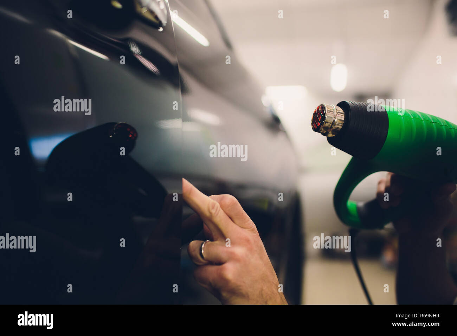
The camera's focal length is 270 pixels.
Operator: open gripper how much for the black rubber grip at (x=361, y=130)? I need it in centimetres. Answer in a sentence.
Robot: From the image, the width of the black rubber grip at (x=361, y=130) is estimated at 7.4 cm.
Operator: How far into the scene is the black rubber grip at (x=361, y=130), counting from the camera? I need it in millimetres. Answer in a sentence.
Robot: In this image, the depth of the black rubber grip at (x=361, y=130) is roughly 364 mm.
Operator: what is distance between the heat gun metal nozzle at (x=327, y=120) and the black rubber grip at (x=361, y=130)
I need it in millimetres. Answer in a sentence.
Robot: As the crow flies, the heat gun metal nozzle at (x=327, y=120) to the black rubber grip at (x=361, y=130) is 49 mm.
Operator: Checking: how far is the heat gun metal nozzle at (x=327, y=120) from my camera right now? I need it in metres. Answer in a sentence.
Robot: The heat gun metal nozzle at (x=327, y=120) lies at roughly 0.361 m from the camera.
